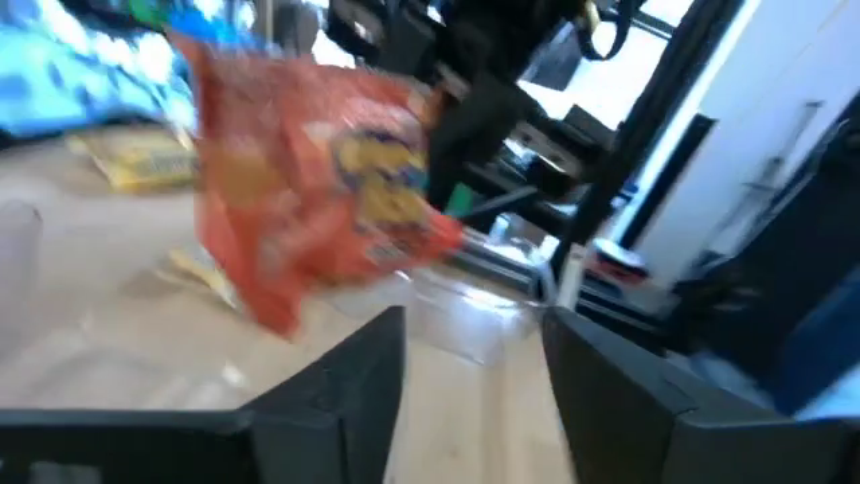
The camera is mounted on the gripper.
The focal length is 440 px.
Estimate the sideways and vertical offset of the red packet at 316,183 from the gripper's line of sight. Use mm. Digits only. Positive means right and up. -55, 22
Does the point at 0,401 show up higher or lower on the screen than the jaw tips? lower
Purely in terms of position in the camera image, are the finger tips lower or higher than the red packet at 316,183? lower
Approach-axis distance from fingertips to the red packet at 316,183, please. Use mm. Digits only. 67
